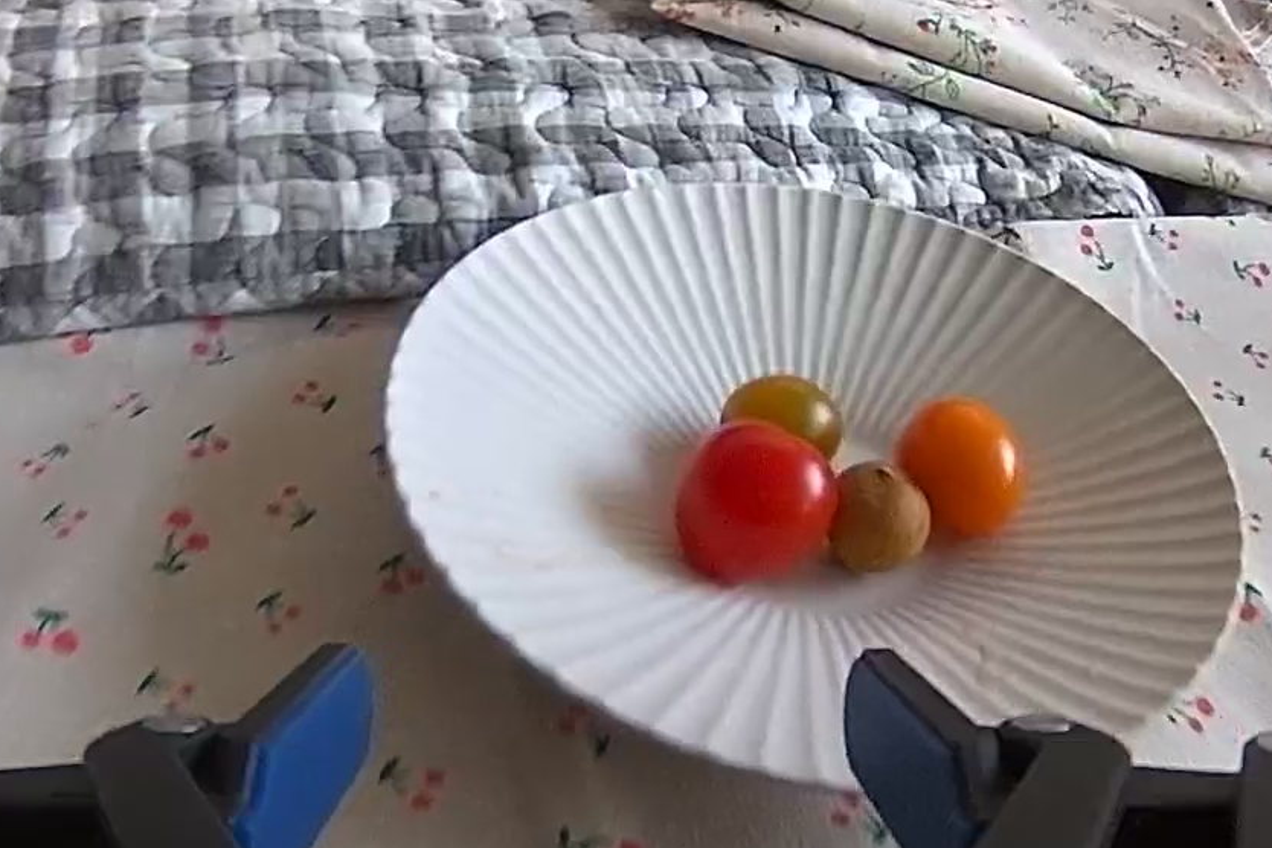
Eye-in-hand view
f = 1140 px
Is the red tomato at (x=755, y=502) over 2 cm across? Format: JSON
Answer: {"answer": true}
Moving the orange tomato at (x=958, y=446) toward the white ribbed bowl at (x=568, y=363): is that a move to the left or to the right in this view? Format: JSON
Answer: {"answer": "left"}
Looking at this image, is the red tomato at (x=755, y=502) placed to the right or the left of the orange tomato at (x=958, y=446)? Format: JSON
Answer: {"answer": "left"}
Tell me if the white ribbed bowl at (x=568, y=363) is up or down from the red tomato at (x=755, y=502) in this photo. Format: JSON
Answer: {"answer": "up"}
